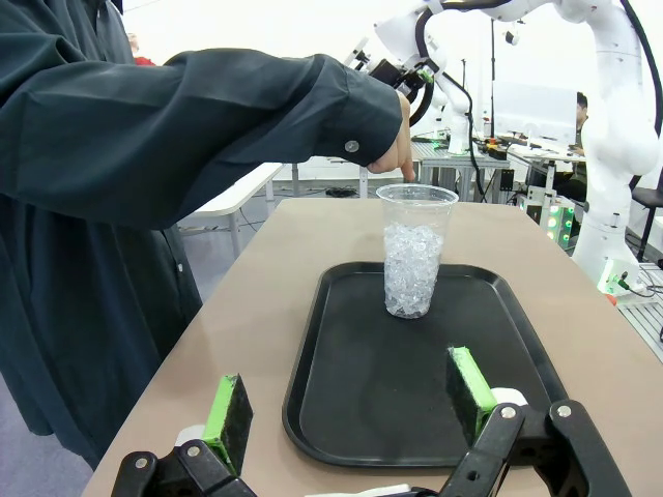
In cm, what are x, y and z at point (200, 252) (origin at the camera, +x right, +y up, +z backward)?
(-99.9, 1.9, -273.2)

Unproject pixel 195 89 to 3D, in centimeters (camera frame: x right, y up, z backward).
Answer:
(-10.1, 12.2, -24.6)

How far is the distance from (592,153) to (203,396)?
84.5cm

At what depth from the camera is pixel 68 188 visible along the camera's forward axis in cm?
23.8

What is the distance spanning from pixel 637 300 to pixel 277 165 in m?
1.16

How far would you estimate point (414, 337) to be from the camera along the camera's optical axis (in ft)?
1.36

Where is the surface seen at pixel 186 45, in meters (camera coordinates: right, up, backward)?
(-1.480, 2.136, -3.216)

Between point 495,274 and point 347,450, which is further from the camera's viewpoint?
point 495,274

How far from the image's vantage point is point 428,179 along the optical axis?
2.61 m

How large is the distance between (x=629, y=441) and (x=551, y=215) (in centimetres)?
254.4

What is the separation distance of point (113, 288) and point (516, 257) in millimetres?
606

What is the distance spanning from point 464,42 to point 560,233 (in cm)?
195.4

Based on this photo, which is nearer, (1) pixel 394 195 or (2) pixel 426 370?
(2) pixel 426 370

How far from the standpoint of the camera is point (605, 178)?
0.64 metres

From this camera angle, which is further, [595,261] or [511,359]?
[595,261]

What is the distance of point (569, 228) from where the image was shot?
7.997 ft

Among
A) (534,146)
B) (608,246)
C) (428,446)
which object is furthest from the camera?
(534,146)

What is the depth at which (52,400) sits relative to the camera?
0.31 m

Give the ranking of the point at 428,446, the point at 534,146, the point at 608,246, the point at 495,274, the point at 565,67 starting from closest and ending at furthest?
1. the point at 428,446
2. the point at 495,274
3. the point at 608,246
4. the point at 534,146
5. the point at 565,67

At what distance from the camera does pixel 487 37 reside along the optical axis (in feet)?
9.56

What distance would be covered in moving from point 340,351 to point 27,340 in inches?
13.45

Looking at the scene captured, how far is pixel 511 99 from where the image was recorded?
2133 mm

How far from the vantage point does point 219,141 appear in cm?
27.9
